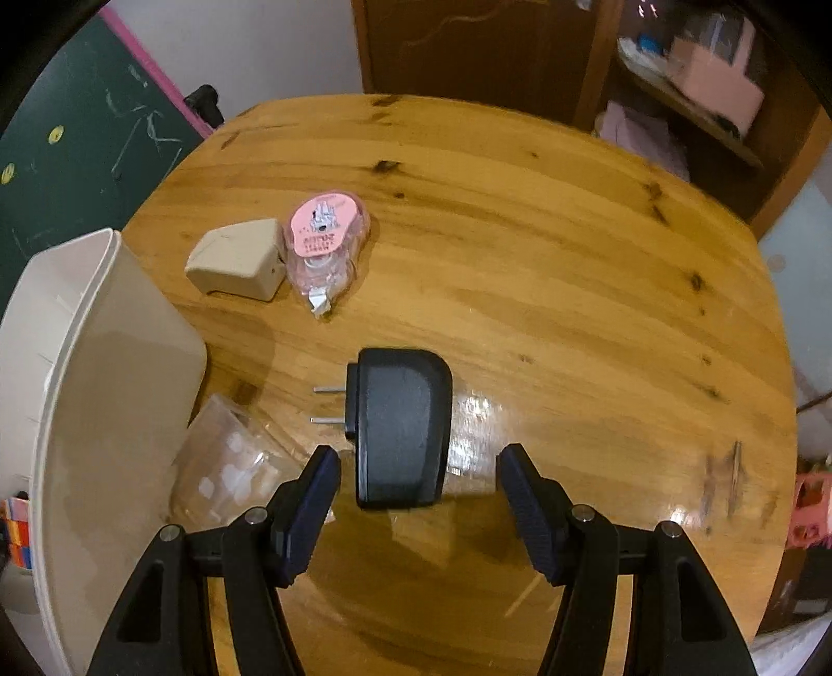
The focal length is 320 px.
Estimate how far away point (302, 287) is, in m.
0.145
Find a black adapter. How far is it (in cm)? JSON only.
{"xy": [401, 426], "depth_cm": 10.8}
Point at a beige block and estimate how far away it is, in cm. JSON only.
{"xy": [237, 260], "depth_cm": 14.0}
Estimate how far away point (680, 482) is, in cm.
11.4
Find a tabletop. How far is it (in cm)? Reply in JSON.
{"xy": [572, 286], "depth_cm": 15.5}
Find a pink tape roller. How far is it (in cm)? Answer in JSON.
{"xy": [325, 244], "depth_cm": 14.8}
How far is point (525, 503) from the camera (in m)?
0.087
